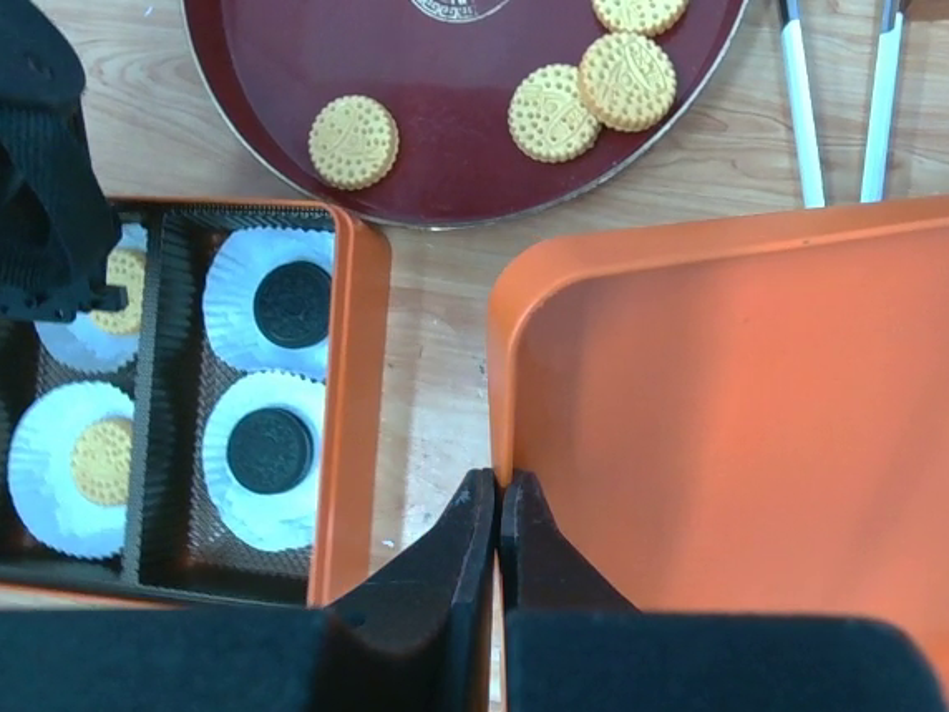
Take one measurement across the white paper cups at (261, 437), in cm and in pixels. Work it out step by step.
True span: about 9.5 cm
Edge pixels: (253, 547), (266, 372)
Apparent span = sqrt((266 - 253)^2 + (547 - 372)^2) = 175 px
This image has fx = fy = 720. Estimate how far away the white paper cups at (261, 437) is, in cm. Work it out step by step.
Depth = focal length * true span / apparent span = 720 * 9.5 / 175 = 39.1 cm
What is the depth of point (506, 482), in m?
0.135
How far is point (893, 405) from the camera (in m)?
0.176
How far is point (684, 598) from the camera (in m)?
0.187
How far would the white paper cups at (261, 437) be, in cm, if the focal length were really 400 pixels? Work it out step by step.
Depth = focal length * true span / apparent span = 400 * 9.5 / 175 = 21.7 cm
